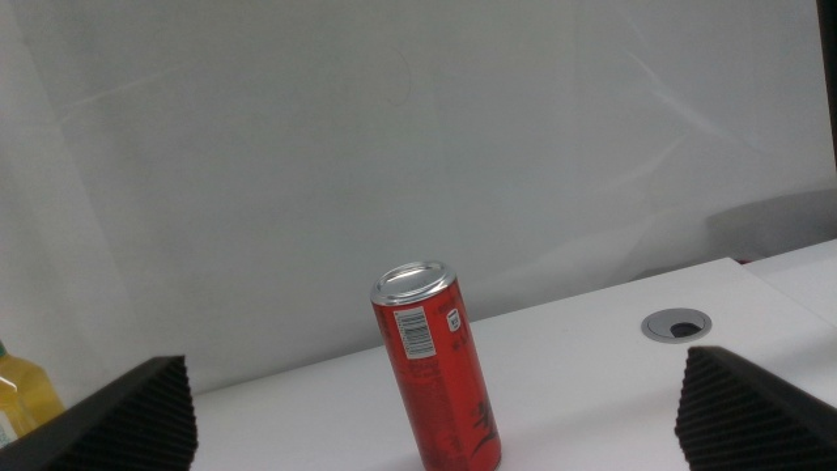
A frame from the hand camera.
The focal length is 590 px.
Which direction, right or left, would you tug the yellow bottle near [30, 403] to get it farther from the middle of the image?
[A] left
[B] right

A

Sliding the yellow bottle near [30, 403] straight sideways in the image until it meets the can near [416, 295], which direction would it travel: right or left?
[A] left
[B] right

B

